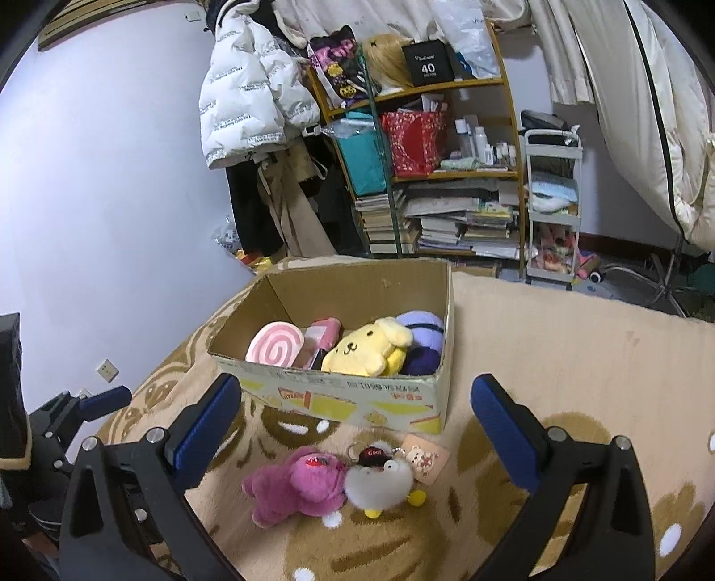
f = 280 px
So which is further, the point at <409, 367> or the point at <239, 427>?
the point at <239, 427>
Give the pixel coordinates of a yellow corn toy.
no yellow corn toy visible
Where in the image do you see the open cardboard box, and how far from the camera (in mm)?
<358, 400>, 225 millimetres
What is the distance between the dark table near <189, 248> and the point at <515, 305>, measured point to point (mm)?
dark table not visible
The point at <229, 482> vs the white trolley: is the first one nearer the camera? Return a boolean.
true
